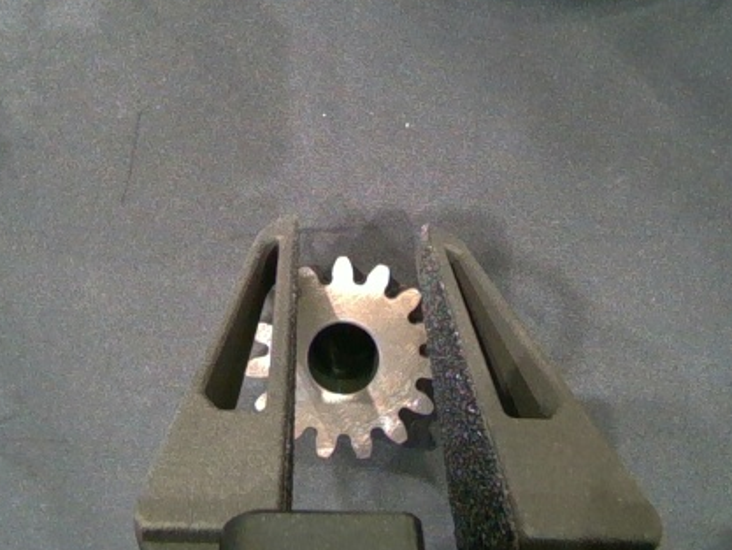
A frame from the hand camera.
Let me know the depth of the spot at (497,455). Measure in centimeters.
I'd say 7.5 cm.
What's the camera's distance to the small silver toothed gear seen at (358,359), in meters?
That's 0.126 m.
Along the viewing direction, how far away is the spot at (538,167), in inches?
Approximately 5.6 in.
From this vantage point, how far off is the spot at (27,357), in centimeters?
I'd estimate 13.8 cm.
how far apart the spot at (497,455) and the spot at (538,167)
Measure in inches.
Around 3.5 in, point to point.
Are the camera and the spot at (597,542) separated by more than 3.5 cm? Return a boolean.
True
